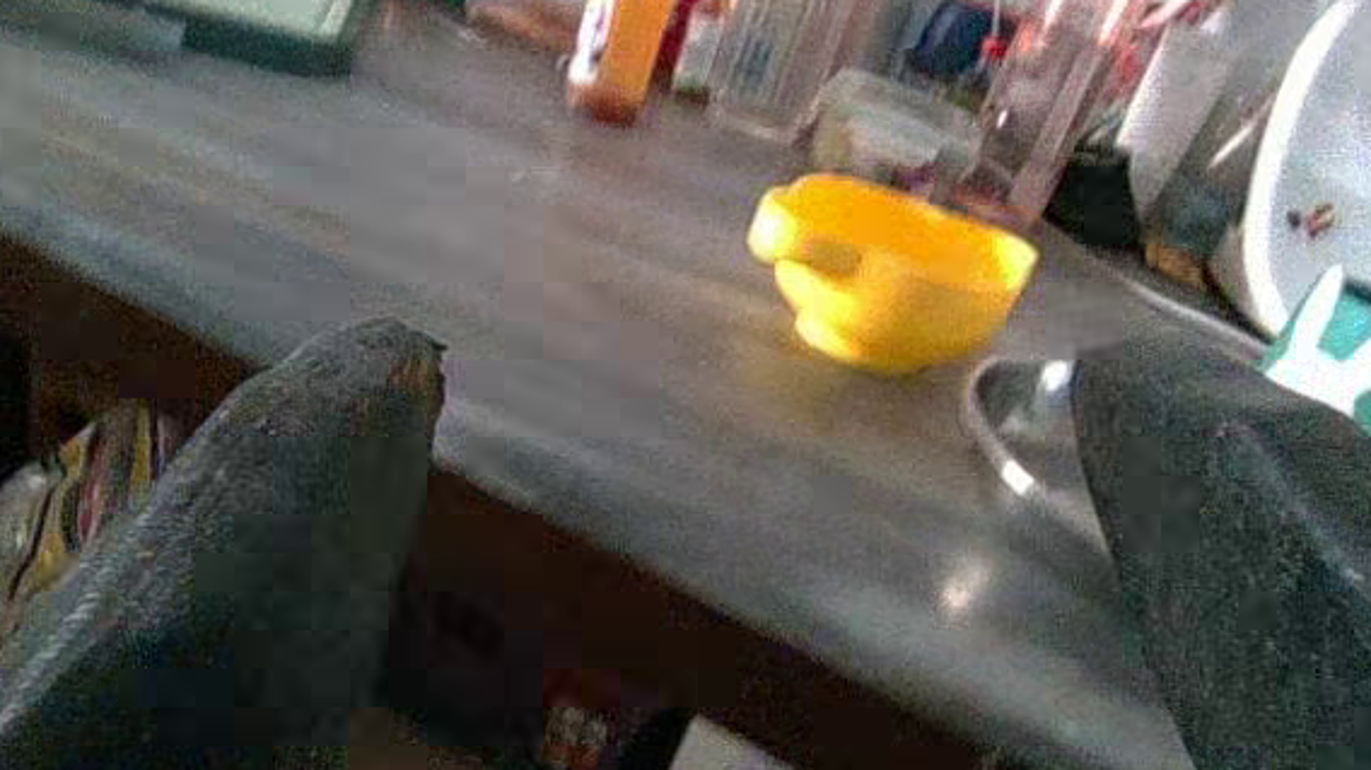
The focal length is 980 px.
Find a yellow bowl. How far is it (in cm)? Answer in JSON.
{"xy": [896, 286], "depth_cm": 37.3}
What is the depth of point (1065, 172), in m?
0.76
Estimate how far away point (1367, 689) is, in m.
0.06
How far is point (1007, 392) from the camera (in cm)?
39.1
